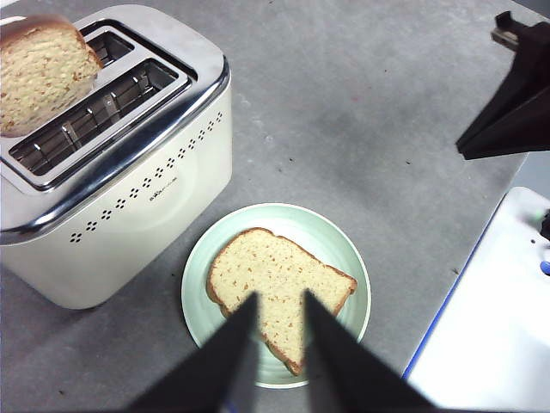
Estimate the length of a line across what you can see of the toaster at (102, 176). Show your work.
Real size ~ 26.5 cm
Edge pixels: (32, 285), (197, 33)
Size in pixels = sqrt((197 - 32)**2 + (285 - 33)**2) = 301 px
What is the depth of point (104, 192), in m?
0.286
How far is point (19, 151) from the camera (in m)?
0.288
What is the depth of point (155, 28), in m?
0.363
